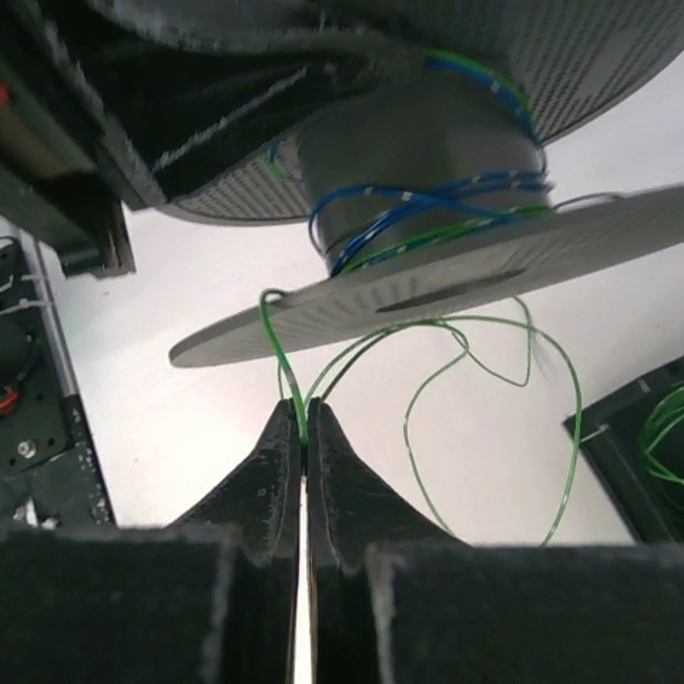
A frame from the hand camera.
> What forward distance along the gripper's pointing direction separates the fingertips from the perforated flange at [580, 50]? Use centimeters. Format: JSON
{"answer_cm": 10.8}
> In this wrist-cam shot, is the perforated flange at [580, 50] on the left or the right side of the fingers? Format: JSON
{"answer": "right"}
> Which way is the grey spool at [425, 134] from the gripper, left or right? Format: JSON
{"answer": "right"}
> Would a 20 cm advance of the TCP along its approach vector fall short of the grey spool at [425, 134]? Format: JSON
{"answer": false}
